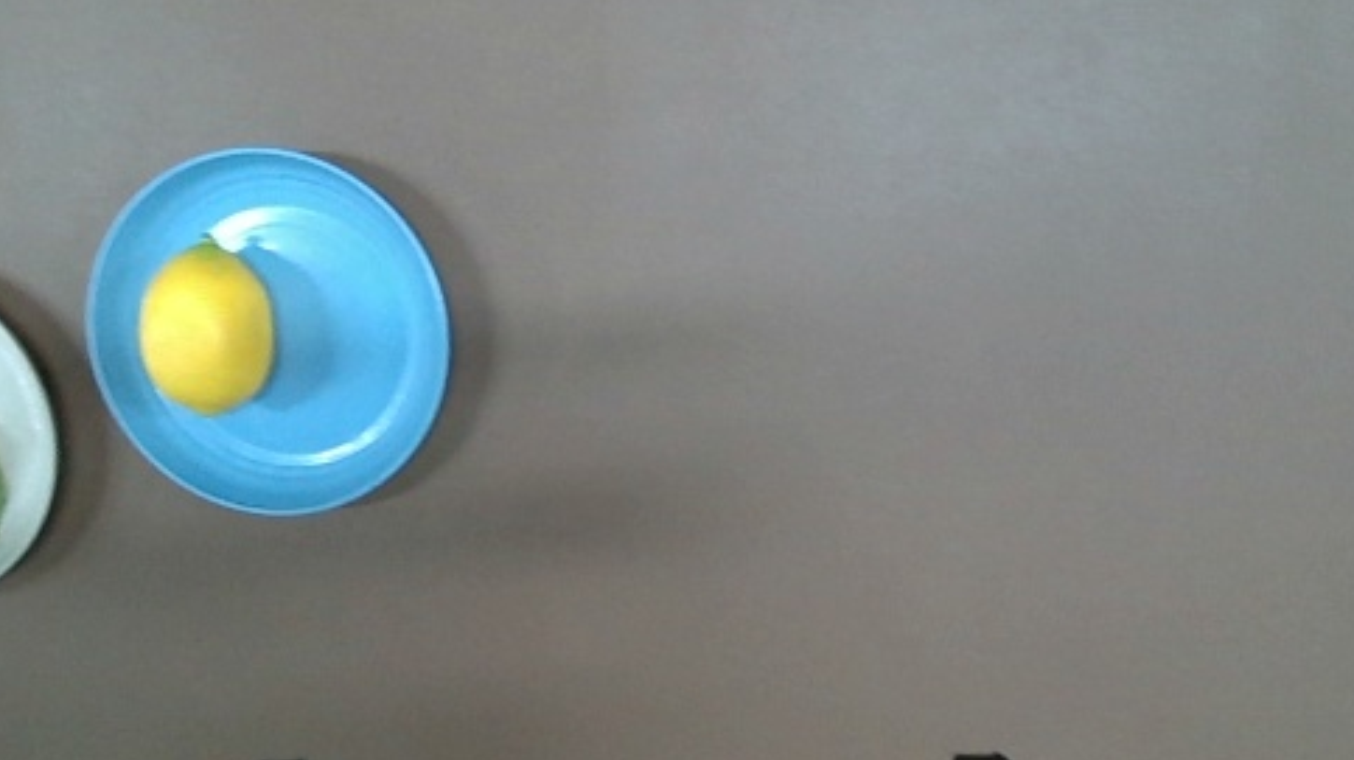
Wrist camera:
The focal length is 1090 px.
(1) Would the blue plate at (x=343, y=413) sit on the right once the photo is rotated through 180 degrees?
A: no B: yes
Solution: B
(2) Placing ten identical items end to end, which would make the longer row: ten of the blue plate at (x=343, y=413) or the lemon at (x=206, y=309)?
A: the lemon B: the blue plate
Solution: B
(3) Viewed in portrait after an anticlockwise quarter-turn, does the lemon at (x=206, y=309) lie toward the top or bottom?
A: top B: bottom
Solution: B
